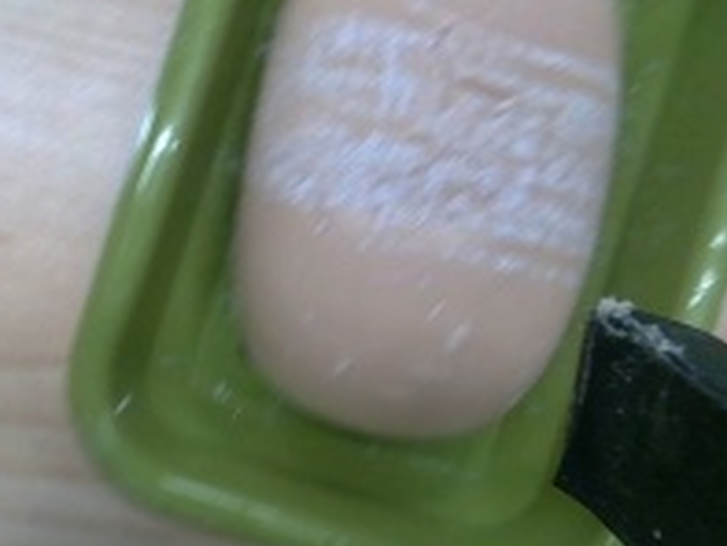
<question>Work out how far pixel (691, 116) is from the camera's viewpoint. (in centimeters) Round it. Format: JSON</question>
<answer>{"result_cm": 14}</answer>
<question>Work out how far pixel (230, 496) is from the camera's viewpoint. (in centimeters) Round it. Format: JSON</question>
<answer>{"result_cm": 12}</answer>
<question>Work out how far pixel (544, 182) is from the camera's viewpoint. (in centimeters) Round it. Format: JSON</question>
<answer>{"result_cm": 12}</answer>
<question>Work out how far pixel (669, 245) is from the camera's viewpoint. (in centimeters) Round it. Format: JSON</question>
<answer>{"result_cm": 14}</answer>
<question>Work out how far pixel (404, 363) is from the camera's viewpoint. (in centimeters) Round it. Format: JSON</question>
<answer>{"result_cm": 12}</answer>
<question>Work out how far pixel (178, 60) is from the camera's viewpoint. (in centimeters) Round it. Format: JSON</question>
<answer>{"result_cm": 12}</answer>
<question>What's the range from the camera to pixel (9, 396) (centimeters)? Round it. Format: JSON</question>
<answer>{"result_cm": 15}</answer>
